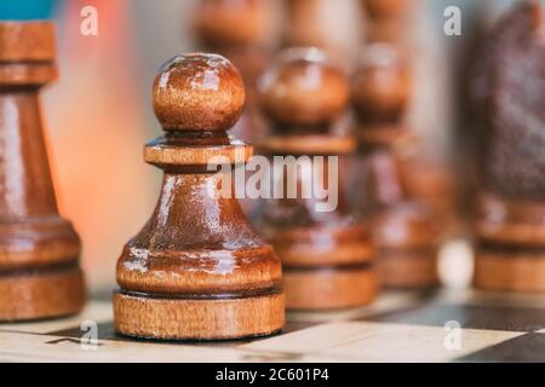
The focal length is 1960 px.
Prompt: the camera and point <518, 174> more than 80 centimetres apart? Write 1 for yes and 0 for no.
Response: 0

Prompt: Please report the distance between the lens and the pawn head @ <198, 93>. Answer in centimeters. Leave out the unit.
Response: 31.0

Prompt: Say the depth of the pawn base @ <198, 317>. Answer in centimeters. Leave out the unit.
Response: 30.9

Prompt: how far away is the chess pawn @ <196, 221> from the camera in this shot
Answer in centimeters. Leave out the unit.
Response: 31.6

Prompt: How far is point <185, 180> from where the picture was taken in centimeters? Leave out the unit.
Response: 31.7

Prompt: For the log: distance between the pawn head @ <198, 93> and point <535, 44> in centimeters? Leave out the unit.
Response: 10.9

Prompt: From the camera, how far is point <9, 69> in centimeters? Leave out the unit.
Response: 34.1

